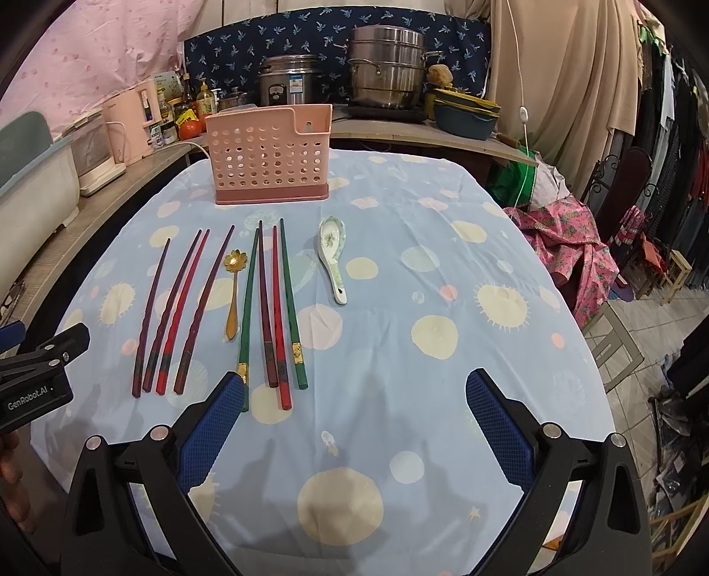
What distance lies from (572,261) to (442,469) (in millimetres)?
831

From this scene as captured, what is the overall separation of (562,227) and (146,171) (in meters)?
1.24

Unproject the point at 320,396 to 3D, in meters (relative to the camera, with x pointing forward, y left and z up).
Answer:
(0.194, 0.027, -0.074)

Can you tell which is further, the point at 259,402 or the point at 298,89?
the point at 298,89

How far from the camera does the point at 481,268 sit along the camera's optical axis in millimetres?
306

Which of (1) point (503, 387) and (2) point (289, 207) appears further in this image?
(2) point (289, 207)

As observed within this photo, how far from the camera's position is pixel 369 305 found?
25.8cm

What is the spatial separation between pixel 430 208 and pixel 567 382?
1.013 feet

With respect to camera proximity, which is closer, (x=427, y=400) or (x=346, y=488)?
(x=346, y=488)

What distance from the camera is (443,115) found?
717mm

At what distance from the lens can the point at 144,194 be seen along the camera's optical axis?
0.43 meters

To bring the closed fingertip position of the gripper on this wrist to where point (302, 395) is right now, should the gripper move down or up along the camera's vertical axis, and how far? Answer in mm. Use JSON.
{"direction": "down", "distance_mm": 37}

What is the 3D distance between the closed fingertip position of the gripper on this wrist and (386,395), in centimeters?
8.0

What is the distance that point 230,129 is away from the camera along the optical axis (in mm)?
302

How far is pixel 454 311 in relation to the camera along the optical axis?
0.842 ft

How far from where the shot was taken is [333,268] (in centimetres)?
28.4

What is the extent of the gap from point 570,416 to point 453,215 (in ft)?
1.04

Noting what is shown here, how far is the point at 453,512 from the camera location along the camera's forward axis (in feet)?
0.43

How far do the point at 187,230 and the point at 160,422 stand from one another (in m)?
0.28

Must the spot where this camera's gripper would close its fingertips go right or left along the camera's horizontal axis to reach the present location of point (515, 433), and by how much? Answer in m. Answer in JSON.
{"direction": "right", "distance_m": 0.048}

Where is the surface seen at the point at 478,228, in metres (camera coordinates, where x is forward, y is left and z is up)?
(0.369, -0.180, 0.102)

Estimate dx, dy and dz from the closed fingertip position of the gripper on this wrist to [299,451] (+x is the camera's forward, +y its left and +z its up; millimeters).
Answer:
(34, 40, -68)

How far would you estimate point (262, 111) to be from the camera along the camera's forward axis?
0.29 meters

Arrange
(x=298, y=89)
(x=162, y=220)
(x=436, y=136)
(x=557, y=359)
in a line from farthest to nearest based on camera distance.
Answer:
(x=298, y=89), (x=436, y=136), (x=162, y=220), (x=557, y=359)

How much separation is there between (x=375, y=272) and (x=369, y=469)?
0.634ft

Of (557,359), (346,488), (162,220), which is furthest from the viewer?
(162,220)

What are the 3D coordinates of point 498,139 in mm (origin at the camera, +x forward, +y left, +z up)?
(803, -531, 591)
